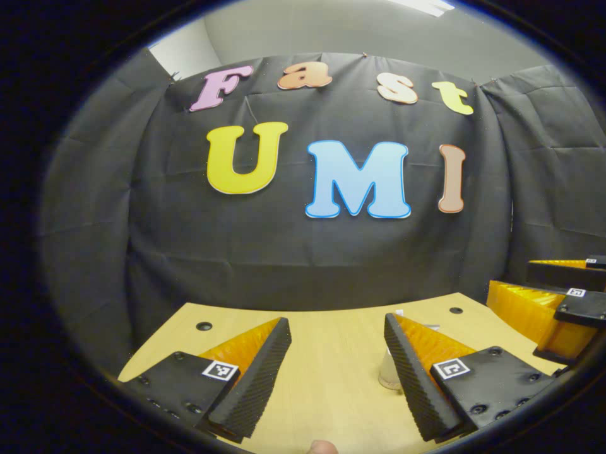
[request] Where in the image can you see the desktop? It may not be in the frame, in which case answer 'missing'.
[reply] (x=332, y=378)
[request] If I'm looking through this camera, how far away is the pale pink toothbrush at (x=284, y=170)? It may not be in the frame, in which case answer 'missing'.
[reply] missing
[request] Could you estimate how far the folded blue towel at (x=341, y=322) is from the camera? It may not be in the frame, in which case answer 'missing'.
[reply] missing
